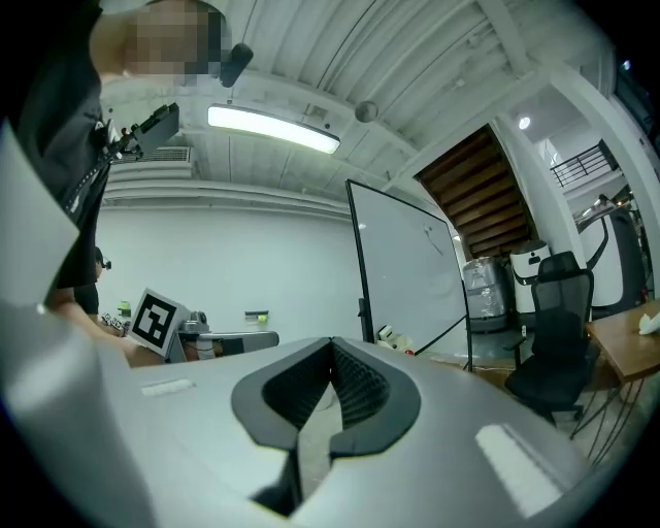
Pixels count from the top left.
**Give the depth of the whiteboard located at x=407, y=279 relative to the camera. In m, please. Round it. Answer in a sentence.**
The z-distance from the camera to the whiteboard located at x=407, y=279 is 0.7 metres.

**Is the point at x=260, y=242 further away from the camera than the point at x=329, y=124? (Y/N)**
Y

**Relative to the camera, is the point at x=282, y=245 nearer than the point at x=441, y=231? (Y/N)**
N

